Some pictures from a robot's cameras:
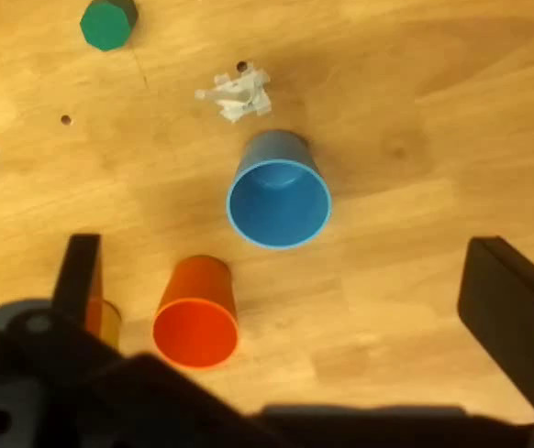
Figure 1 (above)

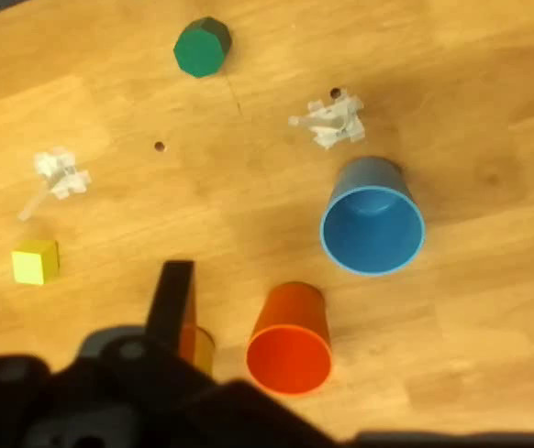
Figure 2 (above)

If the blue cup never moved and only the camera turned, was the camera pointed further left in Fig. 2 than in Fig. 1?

Yes

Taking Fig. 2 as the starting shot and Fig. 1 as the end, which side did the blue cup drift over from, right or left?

Right

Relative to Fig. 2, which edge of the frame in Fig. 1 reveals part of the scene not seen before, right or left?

Right

